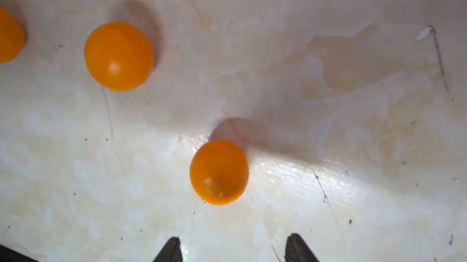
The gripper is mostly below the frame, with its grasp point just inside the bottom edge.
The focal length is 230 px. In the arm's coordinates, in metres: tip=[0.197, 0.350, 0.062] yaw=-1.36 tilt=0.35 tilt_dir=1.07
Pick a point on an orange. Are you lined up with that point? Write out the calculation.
Orange: at (219, 172)
Where the gripper would land: (255, 182)
Offset right in the image: about -0.014 m
Offset up in the image: about 0.016 m
Image right, in the arm's axes = (cos(yaw), sin(yaw)) = (cos(-1.36), sin(-1.36)) = (0.209, -0.978)
Image up, in the arm's axes = (-sin(yaw), cos(yaw)) = (0.978, 0.209)
Move = offset right * image right + offset up * image up = -0.014 * (0.209, -0.978) + 0.016 * (0.978, 0.209) = (0.013, 0.017) m
New position = tip + move = (0.197, 0.350) + (0.013, 0.017) = (0.210, 0.367) m
Distance to move = sqrt(0.013^2 + 0.017^2) = 0.021 m
Lined up (within 0.02 m)? 0.021 >= 0.02, so no
